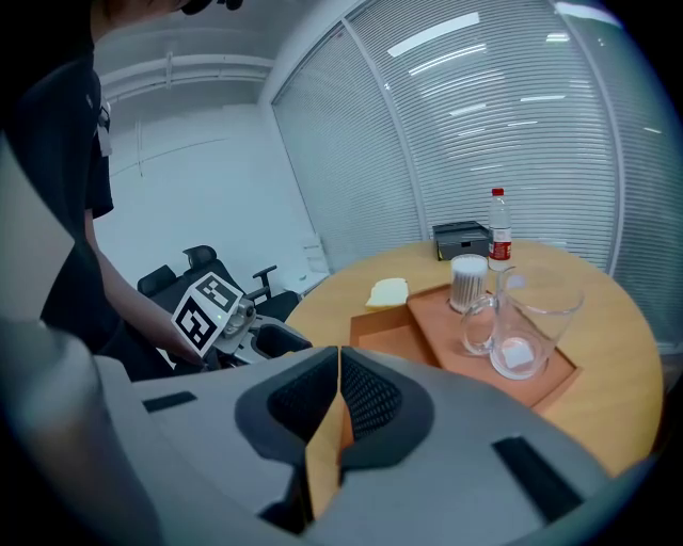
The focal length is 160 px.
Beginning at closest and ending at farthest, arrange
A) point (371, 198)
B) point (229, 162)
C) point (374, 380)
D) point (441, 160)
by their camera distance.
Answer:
point (374, 380), point (441, 160), point (371, 198), point (229, 162)

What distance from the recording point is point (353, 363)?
0.086 m

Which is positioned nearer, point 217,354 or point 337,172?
point 217,354

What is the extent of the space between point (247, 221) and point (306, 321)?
1439mm

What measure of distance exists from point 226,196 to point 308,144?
2.984 feet

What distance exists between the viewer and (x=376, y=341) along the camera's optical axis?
0.978 ft

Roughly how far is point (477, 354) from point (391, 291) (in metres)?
0.284

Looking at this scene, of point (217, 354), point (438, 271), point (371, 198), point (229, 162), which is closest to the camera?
point (217, 354)

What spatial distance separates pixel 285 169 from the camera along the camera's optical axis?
146.1 centimetres

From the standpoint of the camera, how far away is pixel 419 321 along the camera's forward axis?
0.230 meters

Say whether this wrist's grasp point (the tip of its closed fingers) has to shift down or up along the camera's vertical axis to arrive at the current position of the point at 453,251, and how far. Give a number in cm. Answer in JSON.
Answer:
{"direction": "up", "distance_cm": 11.9}

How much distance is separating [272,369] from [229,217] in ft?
5.645

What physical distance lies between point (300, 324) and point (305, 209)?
139.7cm

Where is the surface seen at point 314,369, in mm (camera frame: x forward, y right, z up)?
(76, -15, -52)

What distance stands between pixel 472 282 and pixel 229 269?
1.712 metres

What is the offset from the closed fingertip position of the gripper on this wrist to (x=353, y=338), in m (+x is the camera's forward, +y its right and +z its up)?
(0.184, 0.028, -0.077)

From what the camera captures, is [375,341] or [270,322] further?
[375,341]

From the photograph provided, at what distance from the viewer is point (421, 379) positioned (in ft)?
0.196

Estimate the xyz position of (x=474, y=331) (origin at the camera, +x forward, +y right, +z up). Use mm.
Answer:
(173, 175, -82)

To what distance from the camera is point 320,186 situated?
4.269 feet

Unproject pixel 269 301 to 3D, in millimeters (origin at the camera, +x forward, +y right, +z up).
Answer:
(1404, -679, -289)

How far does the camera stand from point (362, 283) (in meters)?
0.567

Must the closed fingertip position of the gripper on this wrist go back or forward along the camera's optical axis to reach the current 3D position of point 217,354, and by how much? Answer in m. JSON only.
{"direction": "forward", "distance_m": 0.047}

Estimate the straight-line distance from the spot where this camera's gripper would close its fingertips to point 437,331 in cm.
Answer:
17.1

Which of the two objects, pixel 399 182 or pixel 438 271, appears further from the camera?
pixel 399 182

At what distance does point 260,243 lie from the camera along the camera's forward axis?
1.533 meters

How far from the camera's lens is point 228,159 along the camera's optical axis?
1225mm
